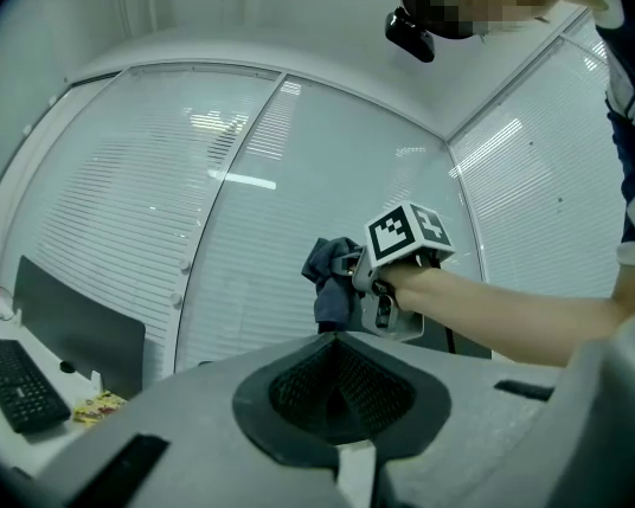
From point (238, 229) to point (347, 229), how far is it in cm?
36.4

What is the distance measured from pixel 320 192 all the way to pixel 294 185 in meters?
0.099

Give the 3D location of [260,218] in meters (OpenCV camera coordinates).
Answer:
(-0.185, -0.113, 0.557)

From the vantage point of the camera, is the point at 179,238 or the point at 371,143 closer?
the point at 179,238

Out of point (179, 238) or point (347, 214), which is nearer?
point (179, 238)

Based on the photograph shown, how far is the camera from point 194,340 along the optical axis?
1.369 feet

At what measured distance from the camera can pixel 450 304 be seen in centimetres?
15.1

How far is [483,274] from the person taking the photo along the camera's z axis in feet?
2.422

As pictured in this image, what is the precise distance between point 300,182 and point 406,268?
548mm

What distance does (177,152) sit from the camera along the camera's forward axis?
542 millimetres

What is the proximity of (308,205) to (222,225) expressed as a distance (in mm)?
292

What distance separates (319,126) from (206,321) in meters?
0.912

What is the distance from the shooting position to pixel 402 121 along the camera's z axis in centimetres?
97.5

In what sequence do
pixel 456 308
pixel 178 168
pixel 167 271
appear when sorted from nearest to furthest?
pixel 456 308, pixel 167 271, pixel 178 168

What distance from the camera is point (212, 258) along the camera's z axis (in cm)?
48.9

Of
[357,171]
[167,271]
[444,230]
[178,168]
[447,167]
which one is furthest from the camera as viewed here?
[447,167]

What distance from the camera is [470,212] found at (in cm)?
86.0

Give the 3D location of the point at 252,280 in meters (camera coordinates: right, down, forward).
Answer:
(-0.187, 0.076, 0.504)

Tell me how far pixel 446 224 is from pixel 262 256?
87.1cm

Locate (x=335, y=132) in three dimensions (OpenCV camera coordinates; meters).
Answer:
(0.082, -0.595, 0.761)

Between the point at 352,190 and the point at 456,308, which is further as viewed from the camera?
the point at 352,190

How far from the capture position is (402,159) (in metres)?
0.829

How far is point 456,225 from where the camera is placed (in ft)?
2.628
